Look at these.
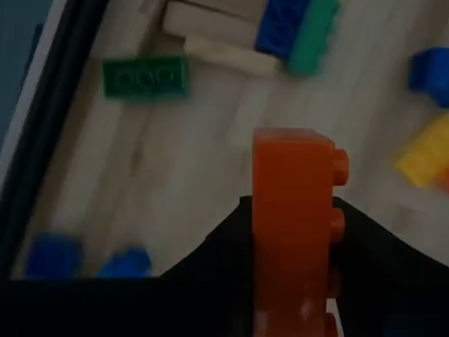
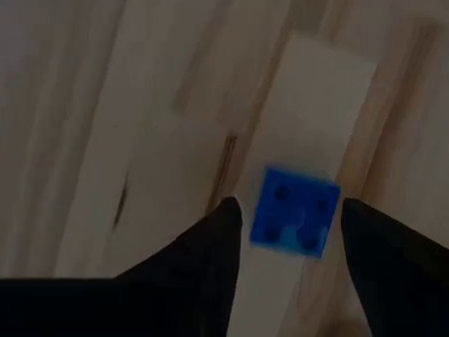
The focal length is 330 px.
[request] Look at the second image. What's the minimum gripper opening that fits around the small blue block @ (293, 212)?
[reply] about 3.0 cm
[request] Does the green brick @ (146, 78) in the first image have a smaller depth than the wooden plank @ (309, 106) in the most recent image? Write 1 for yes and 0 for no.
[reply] 0
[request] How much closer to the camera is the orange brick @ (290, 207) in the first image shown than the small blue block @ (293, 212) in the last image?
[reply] 4.7 cm
